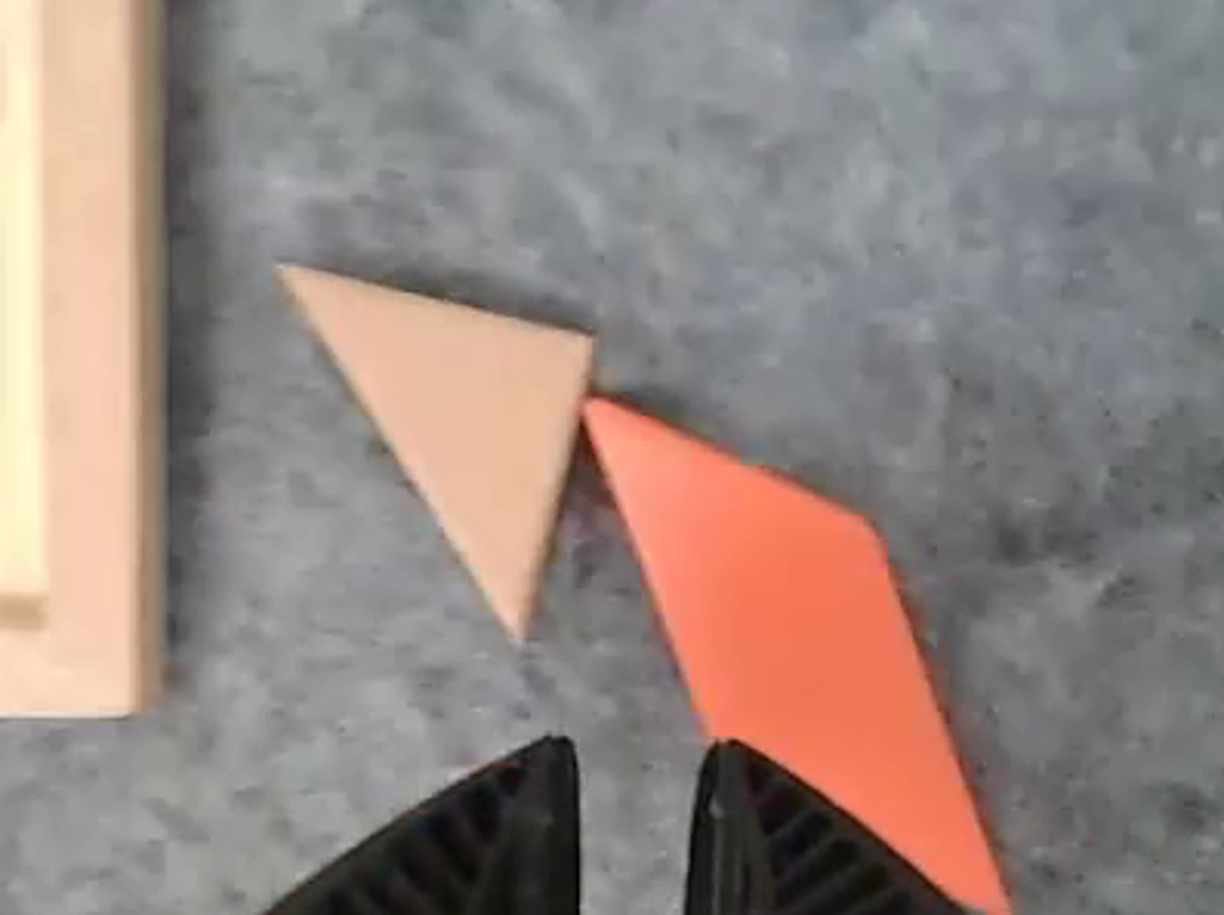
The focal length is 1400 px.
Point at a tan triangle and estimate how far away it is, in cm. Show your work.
Pixel: (464, 414)
Endpoints: (398, 457), (584, 336)
Size in pixels = sqrt((584 - 398)^2 + (457 - 336)^2) = 222 px
Real size: about 2.4 cm
Depth = focal length * real size / size in pixels = 1400 * 2.4 / 222 = 15.1 cm
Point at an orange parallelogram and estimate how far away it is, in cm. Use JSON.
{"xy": [796, 639], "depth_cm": 16.0}
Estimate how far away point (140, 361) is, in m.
0.15
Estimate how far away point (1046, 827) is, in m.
0.17
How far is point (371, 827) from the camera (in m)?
0.17
